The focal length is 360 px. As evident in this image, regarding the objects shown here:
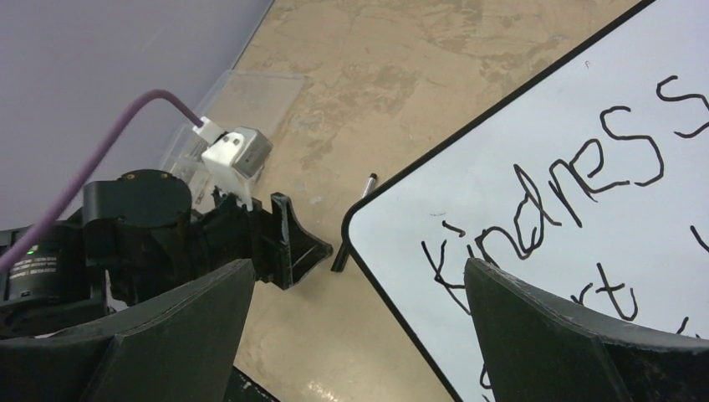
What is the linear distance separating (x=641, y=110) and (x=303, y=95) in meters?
0.48

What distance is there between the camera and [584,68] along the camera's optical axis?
0.841 ft

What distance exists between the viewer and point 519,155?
0.868 ft

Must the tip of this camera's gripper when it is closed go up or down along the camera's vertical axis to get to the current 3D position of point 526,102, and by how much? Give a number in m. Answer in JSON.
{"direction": "up", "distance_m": 0.101}

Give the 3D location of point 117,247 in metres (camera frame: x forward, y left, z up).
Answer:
(0.258, 0.175, -0.030)

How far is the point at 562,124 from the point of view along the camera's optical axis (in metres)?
0.26

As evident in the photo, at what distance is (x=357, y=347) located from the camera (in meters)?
0.43

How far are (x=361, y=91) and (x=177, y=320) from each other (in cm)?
52.6

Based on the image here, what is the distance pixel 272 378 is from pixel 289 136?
357mm

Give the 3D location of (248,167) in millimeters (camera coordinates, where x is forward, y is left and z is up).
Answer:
(334, 104, 35)

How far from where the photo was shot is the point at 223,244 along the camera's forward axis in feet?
1.06

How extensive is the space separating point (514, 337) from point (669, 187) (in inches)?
9.86

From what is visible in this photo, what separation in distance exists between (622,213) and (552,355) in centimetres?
24.1

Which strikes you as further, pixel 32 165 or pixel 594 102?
pixel 32 165

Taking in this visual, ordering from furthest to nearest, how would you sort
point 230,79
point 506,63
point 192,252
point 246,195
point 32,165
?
point 230,79 → point 32,165 → point 506,63 → point 246,195 → point 192,252

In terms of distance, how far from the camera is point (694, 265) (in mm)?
258

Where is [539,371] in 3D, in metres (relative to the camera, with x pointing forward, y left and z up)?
(0.077, -0.038, -0.036)

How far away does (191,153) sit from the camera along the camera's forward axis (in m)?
0.66

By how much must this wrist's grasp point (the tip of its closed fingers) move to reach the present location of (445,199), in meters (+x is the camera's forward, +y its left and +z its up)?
(0.124, -0.065, 0.031)

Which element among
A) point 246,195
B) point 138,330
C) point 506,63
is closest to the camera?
point 138,330

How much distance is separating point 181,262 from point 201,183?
0.37 metres

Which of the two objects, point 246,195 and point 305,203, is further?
point 305,203

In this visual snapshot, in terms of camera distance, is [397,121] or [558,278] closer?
[558,278]

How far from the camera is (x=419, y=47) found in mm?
556

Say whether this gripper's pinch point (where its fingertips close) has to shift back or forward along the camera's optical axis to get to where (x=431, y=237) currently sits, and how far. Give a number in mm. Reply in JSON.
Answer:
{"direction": "forward", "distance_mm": 127}

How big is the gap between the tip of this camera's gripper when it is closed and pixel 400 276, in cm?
13.8

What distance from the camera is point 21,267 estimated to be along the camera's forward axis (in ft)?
0.81
